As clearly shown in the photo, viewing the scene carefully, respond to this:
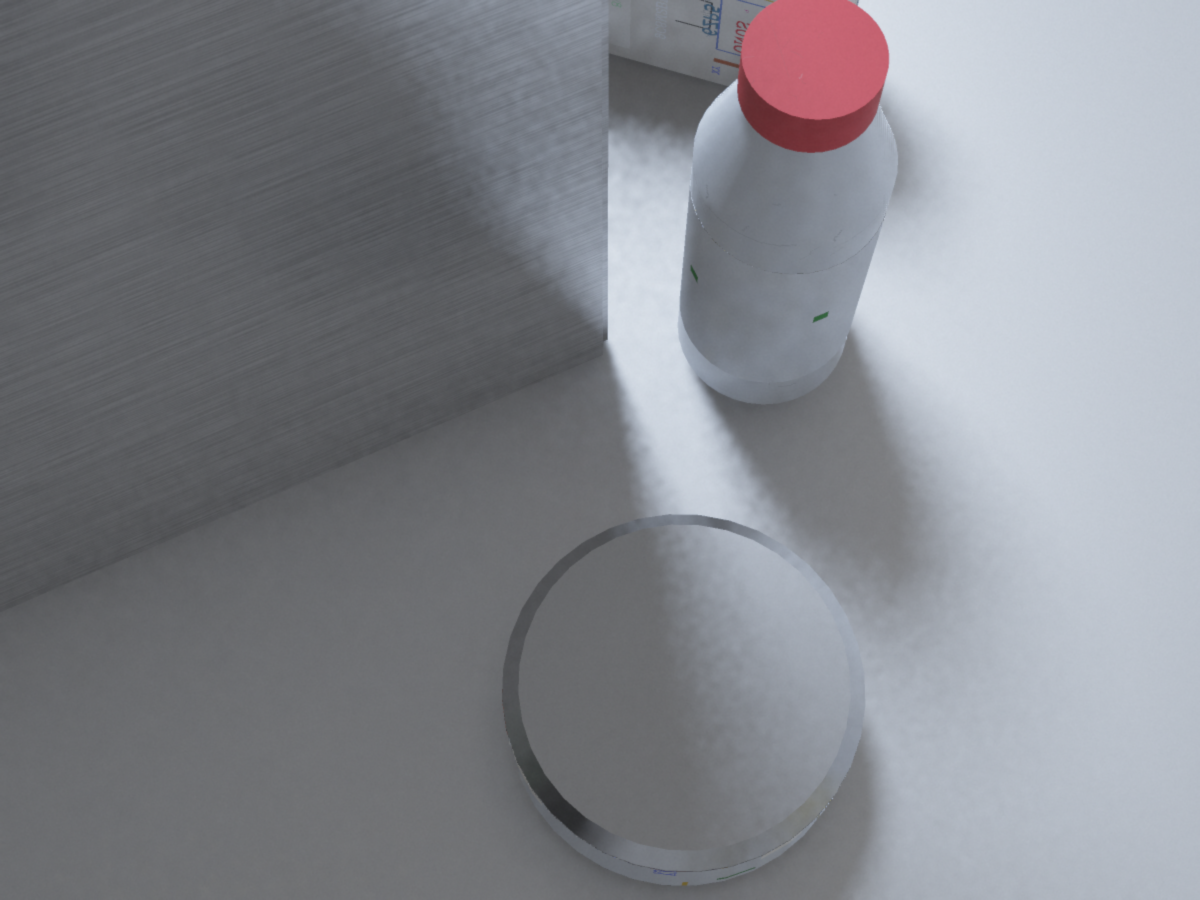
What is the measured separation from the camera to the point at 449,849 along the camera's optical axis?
0.426m

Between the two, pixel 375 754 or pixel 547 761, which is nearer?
pixel 547 761

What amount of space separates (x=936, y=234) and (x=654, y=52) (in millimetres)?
95

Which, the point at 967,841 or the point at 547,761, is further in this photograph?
the point at 967,841

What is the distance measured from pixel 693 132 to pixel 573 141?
5.50 inches

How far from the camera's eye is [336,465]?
459 mm

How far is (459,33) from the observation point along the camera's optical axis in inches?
12.27

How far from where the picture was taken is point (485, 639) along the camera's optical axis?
17.51 inches

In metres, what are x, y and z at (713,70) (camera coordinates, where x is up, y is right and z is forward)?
(0.108, 0.032, 0.497)

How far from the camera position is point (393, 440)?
1.514 feet

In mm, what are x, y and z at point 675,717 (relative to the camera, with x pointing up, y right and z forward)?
(-62, 17, 402)

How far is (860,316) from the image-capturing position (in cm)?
47.7

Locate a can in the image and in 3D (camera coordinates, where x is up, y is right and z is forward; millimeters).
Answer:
[682, 698], at (-57, 19, 404)

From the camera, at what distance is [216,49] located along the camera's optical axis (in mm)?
286

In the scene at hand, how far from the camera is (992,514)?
1.497 feet

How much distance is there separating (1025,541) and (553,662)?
132 millimetres

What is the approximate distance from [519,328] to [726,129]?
0.278ft
